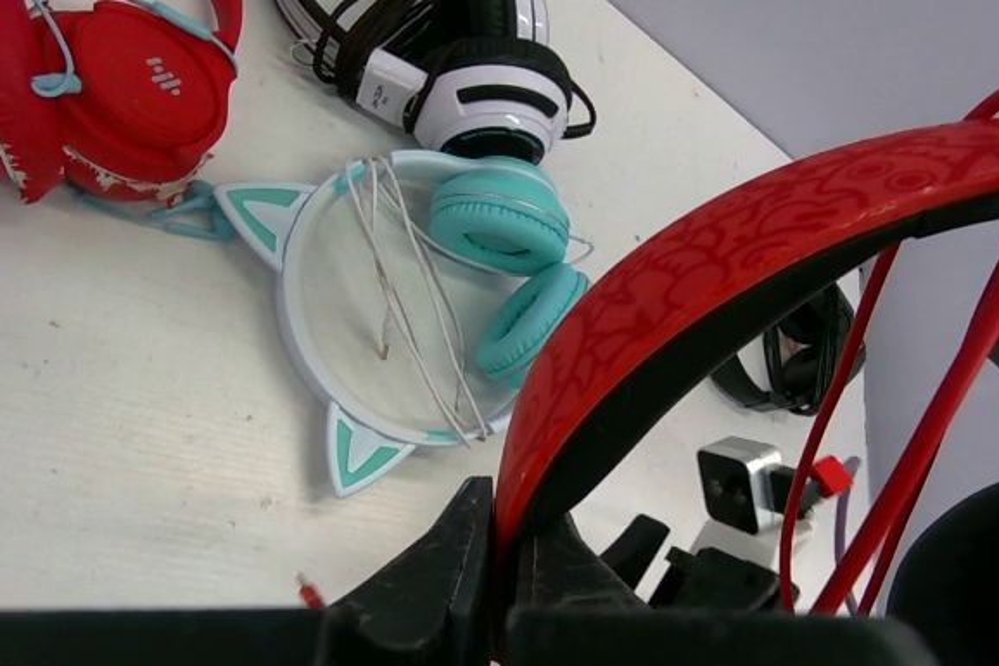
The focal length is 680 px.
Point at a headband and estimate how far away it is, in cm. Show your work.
Position in the image: (726, 277)
Edge pixels: (504, 445), (997, 117)
Apparent span = √((997 - 504)² + (445 - 117)²) = 592 px
True span ≈ 8.6 cm
Distance from the camera = focal length · true span / apparent span = 680 · 8.6 / 592 = 9.9 cm
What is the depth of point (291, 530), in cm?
36.1
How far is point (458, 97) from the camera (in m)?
0.387
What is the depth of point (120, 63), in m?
0.284
